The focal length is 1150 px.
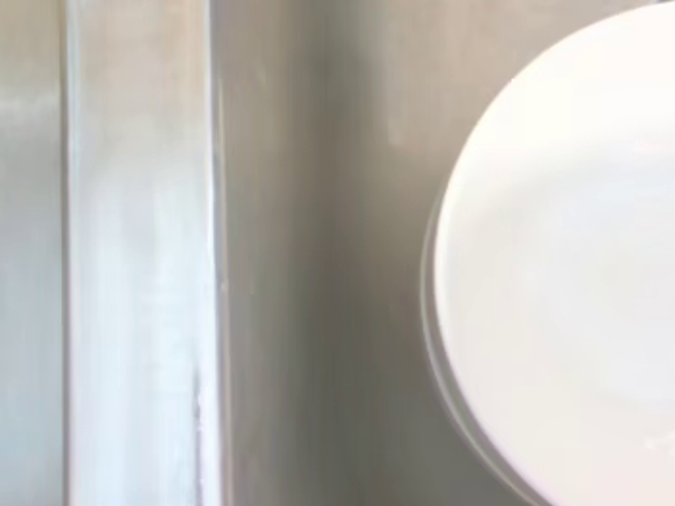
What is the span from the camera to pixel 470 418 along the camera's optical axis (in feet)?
1.10

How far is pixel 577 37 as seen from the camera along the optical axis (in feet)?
1.07

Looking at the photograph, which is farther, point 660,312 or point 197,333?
point 660,312

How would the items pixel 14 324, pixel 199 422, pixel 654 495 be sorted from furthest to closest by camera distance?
pixel 14 324
pixel 654 495
pixel 199 422

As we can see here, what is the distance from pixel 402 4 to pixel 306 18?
40mm

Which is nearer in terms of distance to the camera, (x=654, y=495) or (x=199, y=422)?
(x=199, y=422)

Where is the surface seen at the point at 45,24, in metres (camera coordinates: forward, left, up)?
(0.456, 0.113, 0.089)

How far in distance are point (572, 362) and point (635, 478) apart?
0.04m

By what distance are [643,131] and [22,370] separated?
0.25 metres

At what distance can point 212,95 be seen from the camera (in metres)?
0.23

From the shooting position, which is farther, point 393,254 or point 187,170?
point 393,254

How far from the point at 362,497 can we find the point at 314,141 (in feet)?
0.44

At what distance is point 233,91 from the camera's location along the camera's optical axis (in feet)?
0.82

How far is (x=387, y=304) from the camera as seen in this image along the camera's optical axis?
443 mm

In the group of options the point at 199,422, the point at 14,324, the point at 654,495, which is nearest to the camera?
the point at 199,422

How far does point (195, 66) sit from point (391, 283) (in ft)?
0.73

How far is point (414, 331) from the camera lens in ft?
1.45

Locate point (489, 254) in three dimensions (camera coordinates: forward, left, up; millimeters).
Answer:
(336, -45, -1)

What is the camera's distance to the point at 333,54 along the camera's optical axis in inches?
17.56

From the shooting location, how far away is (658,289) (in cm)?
34.4

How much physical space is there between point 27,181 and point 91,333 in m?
0.24

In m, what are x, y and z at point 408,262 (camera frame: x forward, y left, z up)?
(0.443, -0.027, -0.004)

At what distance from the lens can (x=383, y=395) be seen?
17.36 inches
